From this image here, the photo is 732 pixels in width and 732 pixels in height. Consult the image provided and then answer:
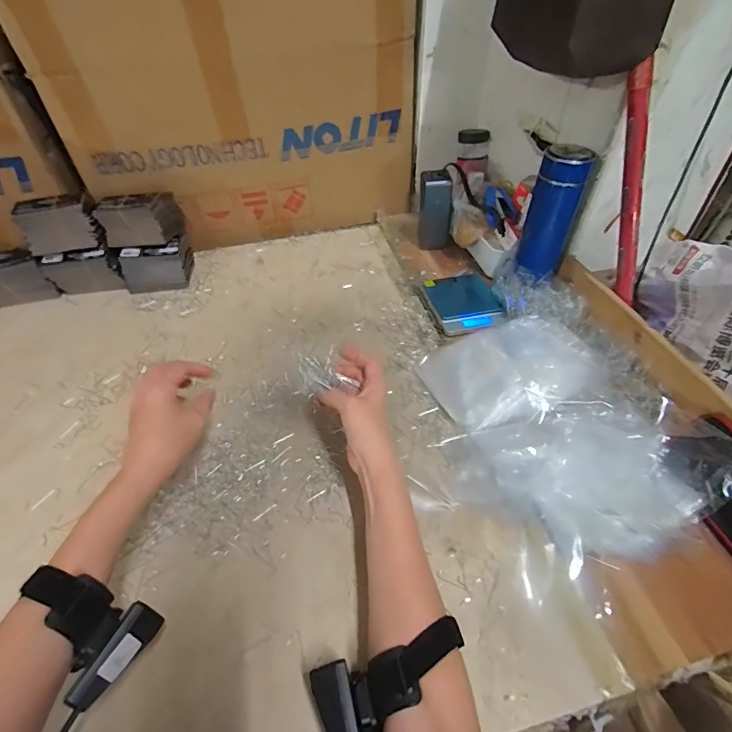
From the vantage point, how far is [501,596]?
1.283 feet

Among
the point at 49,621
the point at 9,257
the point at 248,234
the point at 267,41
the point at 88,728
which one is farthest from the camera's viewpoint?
the point at 248,234

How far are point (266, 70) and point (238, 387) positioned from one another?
1.539ft

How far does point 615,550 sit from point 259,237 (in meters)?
0.752

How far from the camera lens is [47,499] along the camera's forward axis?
0.463m

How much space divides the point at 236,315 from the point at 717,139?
0.712m

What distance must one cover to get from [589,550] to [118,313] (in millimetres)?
709

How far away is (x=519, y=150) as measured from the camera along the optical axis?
0.741 metres

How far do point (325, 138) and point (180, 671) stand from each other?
751 mm

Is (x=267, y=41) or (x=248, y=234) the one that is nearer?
(x=267, y=41)

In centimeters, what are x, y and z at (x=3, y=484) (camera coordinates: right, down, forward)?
(-41.0, 13.4, 47.7)

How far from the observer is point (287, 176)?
749 millimetres

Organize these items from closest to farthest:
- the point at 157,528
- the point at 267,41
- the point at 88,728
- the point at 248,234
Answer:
the point at 88,728, the point at 157,528, the point at 267,41, the point at 248,234

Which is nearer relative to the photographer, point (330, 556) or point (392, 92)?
point (330, 556)

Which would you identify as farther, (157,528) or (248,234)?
(248,234)

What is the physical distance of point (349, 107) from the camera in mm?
700

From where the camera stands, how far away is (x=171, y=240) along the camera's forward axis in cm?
69.0

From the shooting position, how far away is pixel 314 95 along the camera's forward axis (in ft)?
2.196

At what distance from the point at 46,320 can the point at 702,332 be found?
925 mm

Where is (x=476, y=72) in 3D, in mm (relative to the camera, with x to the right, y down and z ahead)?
(187, -497, 712)

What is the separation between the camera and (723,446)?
1.320 feet

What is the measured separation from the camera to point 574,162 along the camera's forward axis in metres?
0.524

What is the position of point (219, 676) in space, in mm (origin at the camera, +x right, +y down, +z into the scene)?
(-122, 259, 351)
